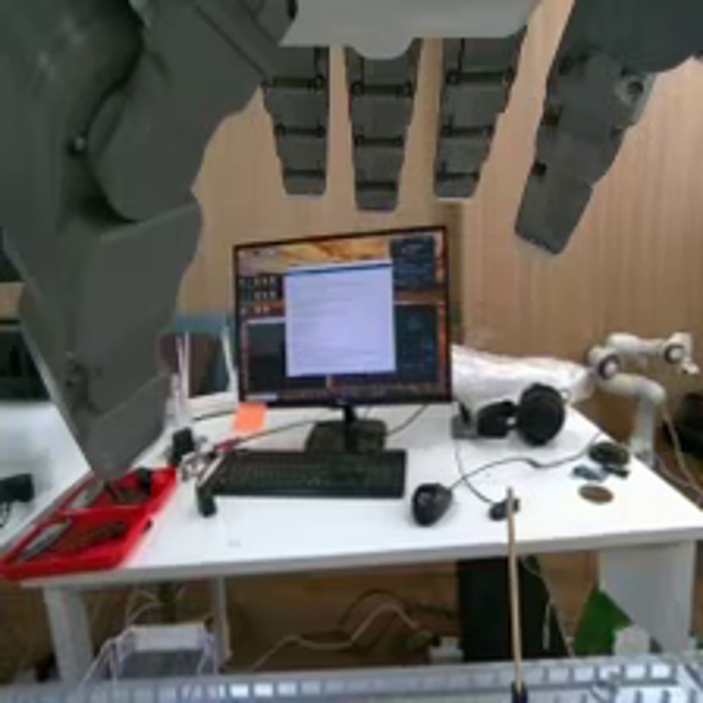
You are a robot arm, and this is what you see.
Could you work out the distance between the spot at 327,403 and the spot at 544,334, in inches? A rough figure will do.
Approximately 75 in.
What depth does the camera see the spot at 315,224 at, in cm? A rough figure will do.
263 cm, roughly.
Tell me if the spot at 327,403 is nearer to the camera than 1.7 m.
Yes.
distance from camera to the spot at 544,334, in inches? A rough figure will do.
Around 100 in.
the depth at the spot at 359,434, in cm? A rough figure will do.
The spot at 359,434 sits about 109 cm away.
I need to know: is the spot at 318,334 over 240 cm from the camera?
No.
